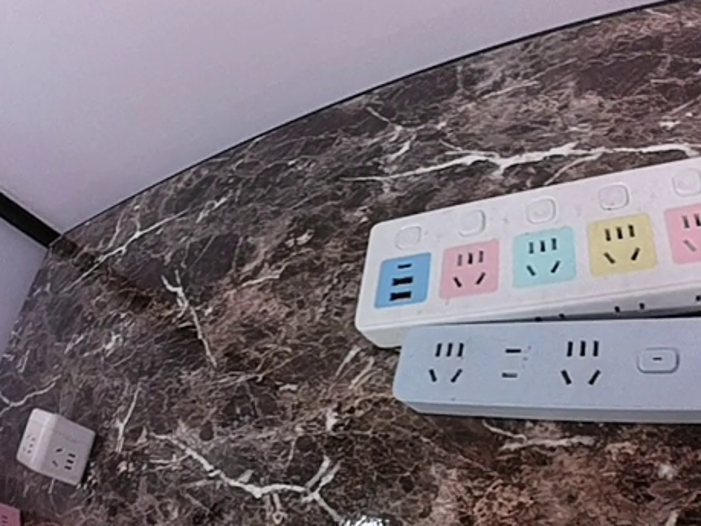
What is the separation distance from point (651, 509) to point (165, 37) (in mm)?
583

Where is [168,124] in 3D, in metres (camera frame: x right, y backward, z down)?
(-0.229, -0.624, -0.177)

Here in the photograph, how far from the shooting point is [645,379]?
199 mm

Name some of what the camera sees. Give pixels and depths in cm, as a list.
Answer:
- white power strip (613, 239): 24.2 cm
- shorter grey power strip (567, 369): 22.3 cm

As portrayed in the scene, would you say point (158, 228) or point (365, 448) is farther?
point (158, 228)

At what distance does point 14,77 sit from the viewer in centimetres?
57.2

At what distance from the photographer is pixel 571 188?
27.2 centimetres

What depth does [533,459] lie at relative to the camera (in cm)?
23.5

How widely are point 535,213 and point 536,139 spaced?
0.095 meters

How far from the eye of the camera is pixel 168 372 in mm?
438

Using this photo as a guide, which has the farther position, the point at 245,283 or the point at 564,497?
the point at 245,283

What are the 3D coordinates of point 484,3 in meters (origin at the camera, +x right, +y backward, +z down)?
(0.121, -0.428, -0.237)

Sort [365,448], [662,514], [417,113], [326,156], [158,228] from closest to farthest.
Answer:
[662,514]
[365,448]
[417,113]
[326,156]
[158,228]

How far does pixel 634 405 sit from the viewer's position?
197 millimetres

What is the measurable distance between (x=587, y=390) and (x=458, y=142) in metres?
0.230

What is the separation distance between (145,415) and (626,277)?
392mm

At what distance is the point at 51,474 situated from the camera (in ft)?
1.321

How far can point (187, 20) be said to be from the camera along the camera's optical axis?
489 mm
